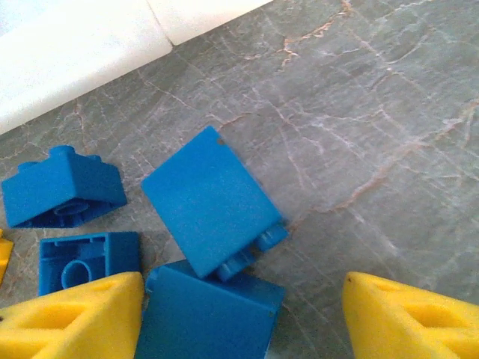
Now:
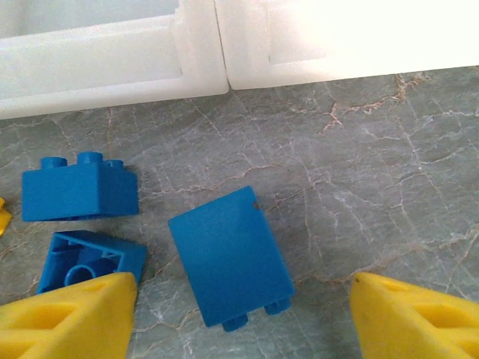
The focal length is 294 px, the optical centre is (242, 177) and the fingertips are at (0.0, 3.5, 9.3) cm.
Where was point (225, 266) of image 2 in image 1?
[204, 208]
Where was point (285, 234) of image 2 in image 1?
[274, 176]
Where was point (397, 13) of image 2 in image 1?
out of view
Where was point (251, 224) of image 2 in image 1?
[220, 160]
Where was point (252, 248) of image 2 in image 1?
[227, 181]
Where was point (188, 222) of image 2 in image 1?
[159, 176]
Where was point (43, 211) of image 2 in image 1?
[25, 212]
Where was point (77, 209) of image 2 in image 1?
[55, 200]
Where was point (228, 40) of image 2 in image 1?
out of view
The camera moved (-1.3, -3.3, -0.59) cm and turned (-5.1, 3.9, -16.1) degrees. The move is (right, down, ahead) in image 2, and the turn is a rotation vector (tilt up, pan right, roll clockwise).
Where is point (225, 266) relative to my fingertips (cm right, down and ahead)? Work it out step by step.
Same point in image 1: (204, 208)
Lens distortion: small
With the camera's turn undone = (204, 208) rotated by (5.1, -3.9, 16.1) degrees = (180, 168)
Shift in y = 168 - 266 = -98 px
Pixels from centre = 168 - 177 = -9 px
Depth = (focal length * move down - pixels from centre * move ahead) / shift = (294 * (-3.3) - (-9) * (-0.59)) / (-98) = (-970.2 - 5.31) / (-98) = -975.51 / (-98) = 10.0 cm
Right of the camera = (x - centre x) * depth / focal length = (225 - 242) * 10.0 / 294 = -0.6 cm
Down from the camera = (y - centre y) * depth / focal length = (266 - 177) * 10.0 / 294 = 3.0 cm
From the fingertips = (right, down, depth) - fingertips = (-0.6, 3.0, 10.0) - (0.0, 3.5, 9.3) = (-0.6, -0.5, 0.7) cm
If I closed now, would that point be between the fingertips? maybe
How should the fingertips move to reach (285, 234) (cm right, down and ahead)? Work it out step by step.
Same point in image 1: (274, 176)
Lens distortion: small
With the camera's turn undone = (274, 176) rotated by (5.1, -3.9, 16.1) degrees = (257, 156)
Shift in y = 156 - 234 = -78 px
Pixels from centre = 156 - 177 = -21 px
Depth = (focal length * move down - pixels from centre * move ahead) / shift = (294 * (-3.3) - (-21) * (-0.59)) / (-78) = (-970.2 - 12.39) / (-78) = -982.59 / (-78) = 12.6 cm
Right of the camera = (x - centre x) * depth / focal length = (285 - 242) * 12.6 / 294 = 1.8 cm
Down from the camera = (y - centre y) * depth / focal length = (234 - 177) * 12.6 / 294 = 2.4 cm
From the fingertips = (right, down, depth) - fingertips = (1.8, 2.4, 12.6) - (0.0, 3.5, 9.3) = (1.8, -1.1, 3.3) cm
If I closed now, would that point be between the fingertips? no
